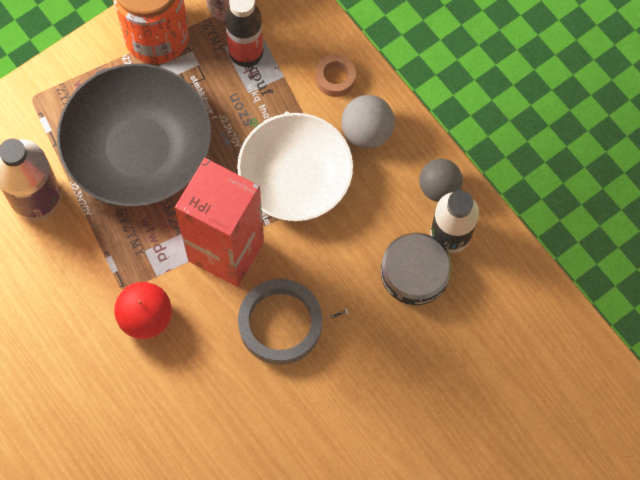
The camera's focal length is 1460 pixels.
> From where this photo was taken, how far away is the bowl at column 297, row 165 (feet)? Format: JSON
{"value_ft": 6.0}
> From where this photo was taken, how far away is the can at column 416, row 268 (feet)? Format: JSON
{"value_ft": 5.8}
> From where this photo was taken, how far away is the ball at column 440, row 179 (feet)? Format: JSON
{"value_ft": 5.8}
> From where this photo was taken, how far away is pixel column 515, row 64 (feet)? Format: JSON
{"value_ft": 9.2}
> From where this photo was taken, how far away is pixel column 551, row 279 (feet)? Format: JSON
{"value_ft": 5.9}
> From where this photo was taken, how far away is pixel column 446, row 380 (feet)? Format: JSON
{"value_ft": 5.8}
